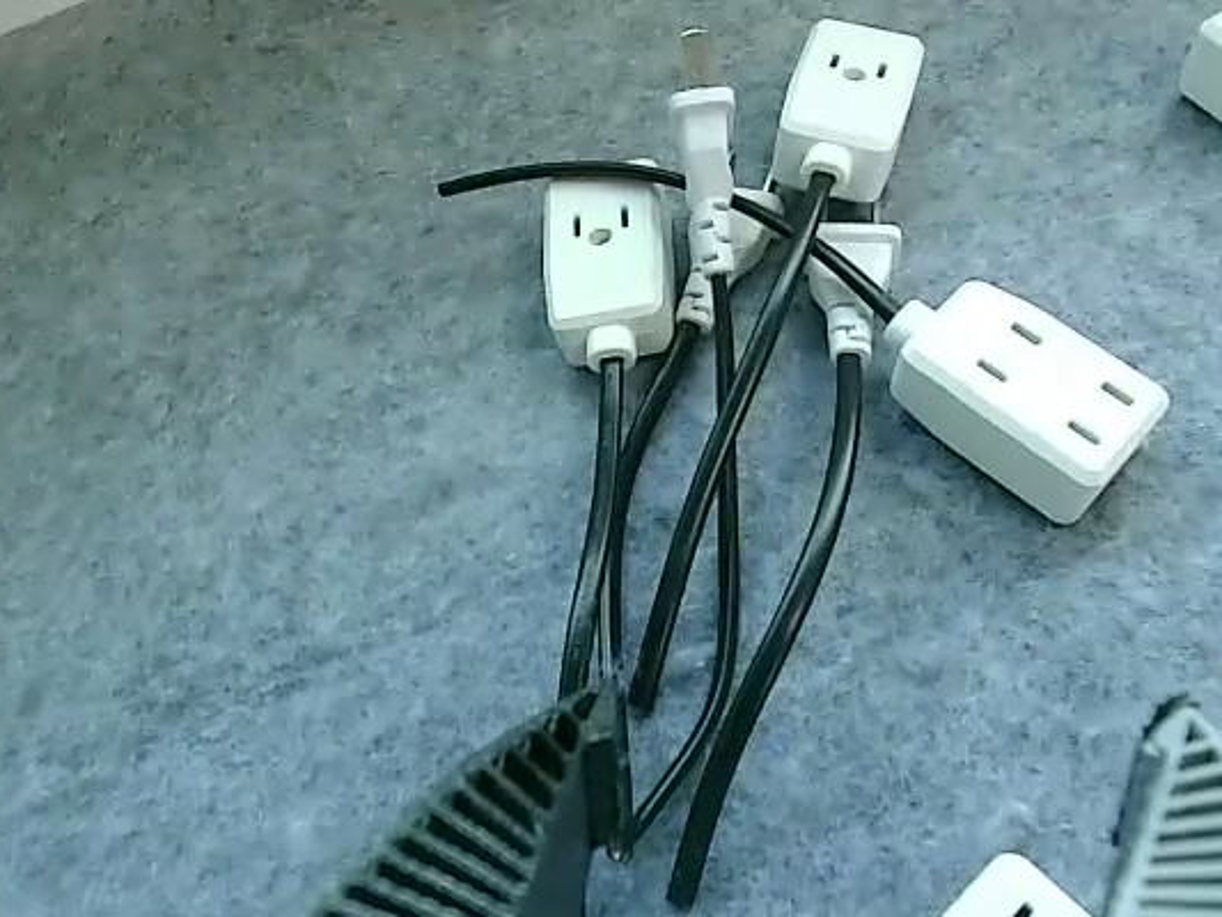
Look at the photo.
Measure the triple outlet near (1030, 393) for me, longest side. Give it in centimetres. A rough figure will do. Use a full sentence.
The physical length of the triple outlet near (1030, 393) comes to roughly 5 cm.

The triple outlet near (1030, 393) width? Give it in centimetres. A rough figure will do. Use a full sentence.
Edge to edge, the triple outlet near (1030, 393) spans 3 cm.

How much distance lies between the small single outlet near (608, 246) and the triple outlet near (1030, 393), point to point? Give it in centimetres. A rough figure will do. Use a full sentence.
The actual distance between the small single outlet near (608, 246) and the triple outlet near (1030, 393) is close to 10 cm.

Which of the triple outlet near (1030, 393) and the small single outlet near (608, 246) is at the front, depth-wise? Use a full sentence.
The nearer to the camera, of the triple outlet near (1030, 393) and the small single outlet near (608, 246), is the triple outlet.

